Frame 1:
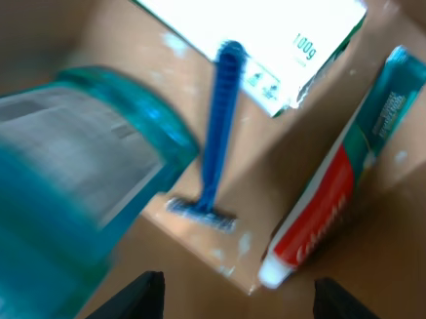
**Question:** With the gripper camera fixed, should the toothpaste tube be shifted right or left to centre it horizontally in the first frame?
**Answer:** left

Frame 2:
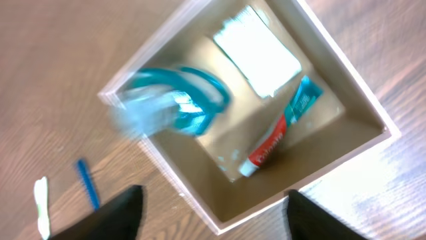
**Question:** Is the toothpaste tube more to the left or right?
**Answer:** right

